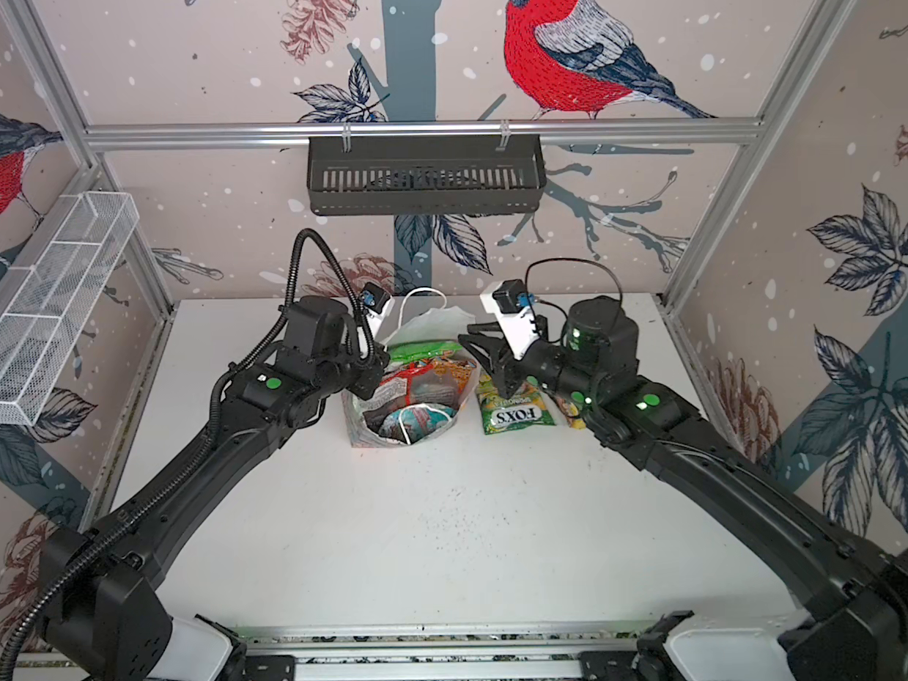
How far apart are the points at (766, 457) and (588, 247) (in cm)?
53.1
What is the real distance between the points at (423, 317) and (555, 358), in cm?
25.0
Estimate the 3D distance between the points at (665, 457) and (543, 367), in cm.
16.6
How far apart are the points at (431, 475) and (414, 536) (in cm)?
11.6
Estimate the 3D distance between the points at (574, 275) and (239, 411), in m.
0.930
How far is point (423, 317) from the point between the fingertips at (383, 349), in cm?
8.0
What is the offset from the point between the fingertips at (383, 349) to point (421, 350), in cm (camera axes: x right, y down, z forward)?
5.9, 0.1, 5.7
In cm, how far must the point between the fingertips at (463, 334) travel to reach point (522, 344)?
10.6
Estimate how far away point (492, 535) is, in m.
0.893
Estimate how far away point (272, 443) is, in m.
0.544
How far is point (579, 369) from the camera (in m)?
0.583
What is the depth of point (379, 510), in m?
0.918
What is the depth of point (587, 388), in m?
0.594
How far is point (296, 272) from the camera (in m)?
0.588
